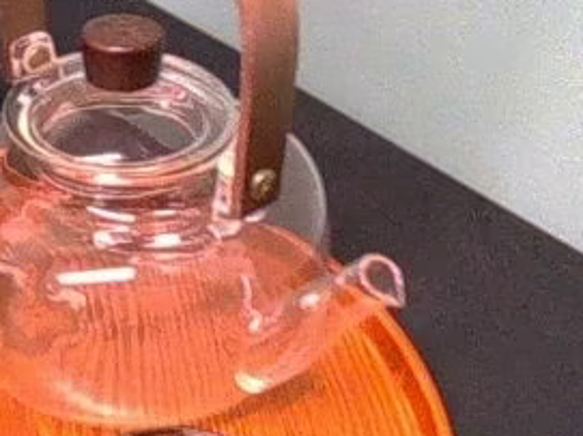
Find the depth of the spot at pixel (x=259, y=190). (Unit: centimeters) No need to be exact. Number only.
25

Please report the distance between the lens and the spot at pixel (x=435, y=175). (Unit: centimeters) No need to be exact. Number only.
46

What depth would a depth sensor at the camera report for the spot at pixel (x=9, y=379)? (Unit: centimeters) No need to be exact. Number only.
27

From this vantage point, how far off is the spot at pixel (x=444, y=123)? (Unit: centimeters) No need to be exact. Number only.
46

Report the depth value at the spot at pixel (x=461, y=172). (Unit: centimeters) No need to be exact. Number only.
46

